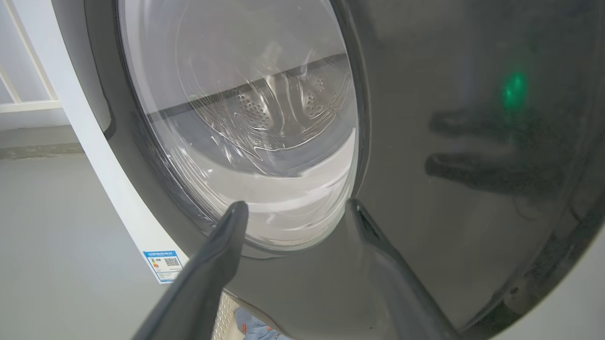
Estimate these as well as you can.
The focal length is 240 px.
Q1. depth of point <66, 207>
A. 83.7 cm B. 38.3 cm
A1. A.

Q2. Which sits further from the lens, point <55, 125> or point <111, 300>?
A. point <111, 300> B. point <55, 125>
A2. B.

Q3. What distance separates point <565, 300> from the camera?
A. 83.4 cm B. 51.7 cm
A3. B.

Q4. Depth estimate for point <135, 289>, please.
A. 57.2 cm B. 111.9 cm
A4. A.

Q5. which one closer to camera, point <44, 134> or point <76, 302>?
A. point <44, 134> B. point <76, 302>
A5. B.

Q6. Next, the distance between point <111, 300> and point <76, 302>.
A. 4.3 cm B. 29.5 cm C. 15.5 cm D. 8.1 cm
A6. D.

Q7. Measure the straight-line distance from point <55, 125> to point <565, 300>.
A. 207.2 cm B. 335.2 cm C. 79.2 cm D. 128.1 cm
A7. A.

